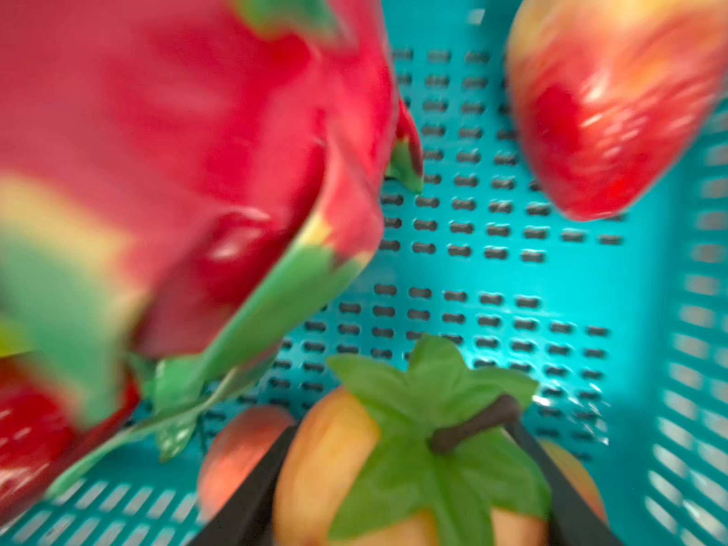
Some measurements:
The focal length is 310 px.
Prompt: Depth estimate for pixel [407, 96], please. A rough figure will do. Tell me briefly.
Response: From where the picture was taken, pixel [407, 96] is about 0.12 m away.

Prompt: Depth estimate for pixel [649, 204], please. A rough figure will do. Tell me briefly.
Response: From where the picture was taken, pixel [649, 204] is about 0.11 m away.

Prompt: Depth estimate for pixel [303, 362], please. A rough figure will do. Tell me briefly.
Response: From where the picture was taken, pixel [303, 362] is about 0.14 m away.

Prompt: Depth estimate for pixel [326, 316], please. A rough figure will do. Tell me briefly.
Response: From where the picture was taken, pixel [326, 316] is about 0.14 m away.

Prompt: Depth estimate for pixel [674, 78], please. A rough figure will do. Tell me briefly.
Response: From where the picture was taken, pixel [674, 78] is about 0.07 m away.

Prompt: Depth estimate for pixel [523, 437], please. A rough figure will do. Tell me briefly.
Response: From where the picture was taken, pixel [523, 437] is about 0.08 m away.

